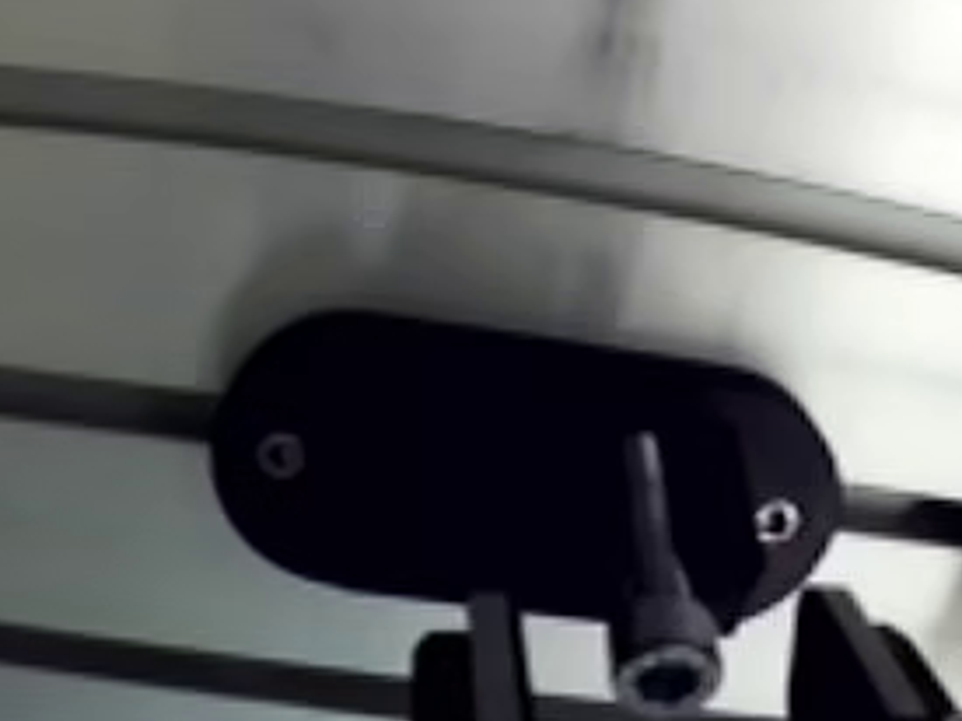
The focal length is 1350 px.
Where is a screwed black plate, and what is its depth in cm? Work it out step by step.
Position in the image: (414, 435)
Edges: (213, 430), (833, 518)
Apparent size = √((833 − 213)² + (518 − 430)²) = 626 px
Real size ≈ 10.3 cm
Depth = focal length × real size / apparent size = 1350 × 10.3 / 626 = 22.2 cm
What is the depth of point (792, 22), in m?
0.19
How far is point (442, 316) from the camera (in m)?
0.21
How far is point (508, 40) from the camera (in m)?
0.19
